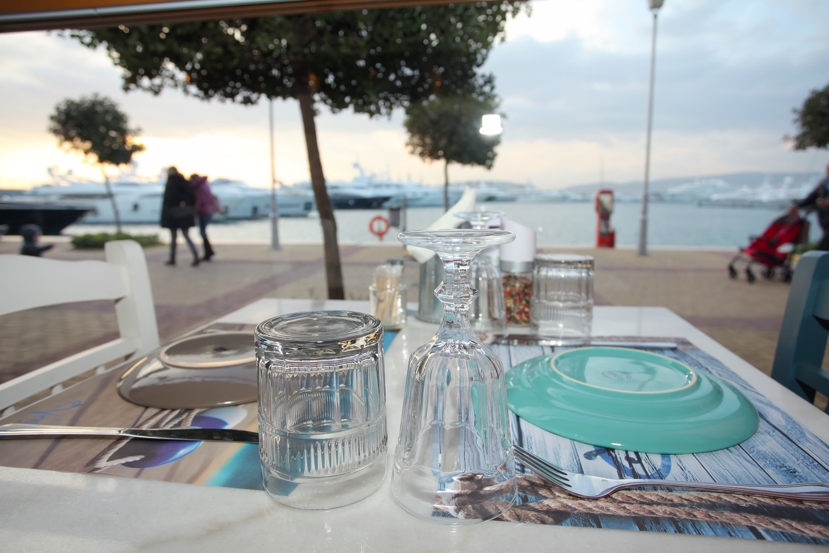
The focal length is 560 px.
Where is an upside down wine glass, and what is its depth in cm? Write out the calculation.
Position in the image: (456, 401)
Edges: (453, 523), (456, 230)
Size in the image = √((456 - 453)² + (523 - 230)²) = 293 px
Real size ≈ 18.5 cm
Depth = focal length × real size / size in the image = 560 × 18.5 / 293 = 35.4 cm
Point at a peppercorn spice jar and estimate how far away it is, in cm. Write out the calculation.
Position in the image: (517, 272)
Edges: (517, 323), (518, 223)
Size in the image = √((518 - 517)² + (323 - 223)²) = 100 px
Real size ≈ 12.6 cm
Depth = focal length × real size / size in the image = 560 × 12.6 / 100 = 70.6 cm
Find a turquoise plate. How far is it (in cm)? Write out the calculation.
Position in the image: (628, 402)
Edges: (506, 382), (758, 419)
Size in the image = √((758 - 506)² + (419 - 382)²) = 255 px
Real size ≈ 19.8 cm
Depth = focal length × real size / size in the image = 560 × 19.8 / 255 = 43.5 cm
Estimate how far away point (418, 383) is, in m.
0.359
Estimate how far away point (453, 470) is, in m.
0.351
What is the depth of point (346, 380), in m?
0.342
